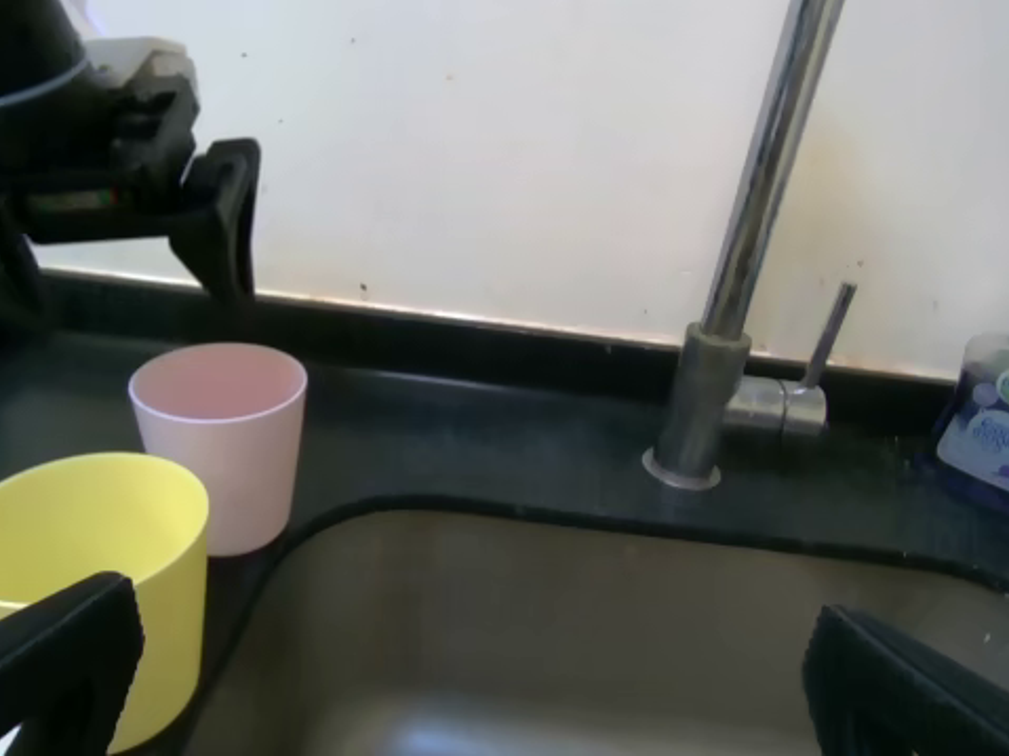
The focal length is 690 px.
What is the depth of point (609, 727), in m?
0.395
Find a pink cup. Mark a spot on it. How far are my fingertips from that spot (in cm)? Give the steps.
Where the fingertips would meet: pixel (475, 628), depth ≈ 9.7 cm
Pink cup: pixel (215, 394), depth ≈ 34.8 cm
Forward = object depth - fingertip depth = 34.8 - 9.7 = 25.1 cm
Right of the fingertips ≈ -13.0 cm
Down from the fingertips ≈ -2.9 cm
Distance = √(forward² + right² + down²) = √(25.1² + (-13.0)² + (-2.9)²) = 28.4 cm
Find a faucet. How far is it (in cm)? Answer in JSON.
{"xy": [721, 399], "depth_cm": 40.0}
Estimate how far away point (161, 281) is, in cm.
51.0
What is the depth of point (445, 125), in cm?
45.6
